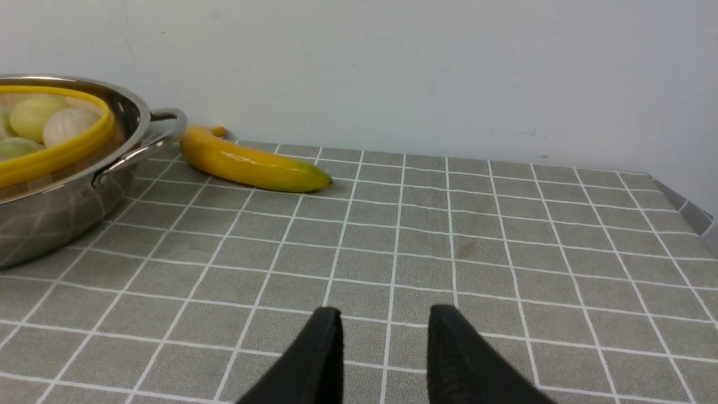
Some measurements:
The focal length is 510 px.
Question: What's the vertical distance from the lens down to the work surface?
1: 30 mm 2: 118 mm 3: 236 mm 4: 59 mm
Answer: 3: 236 mm

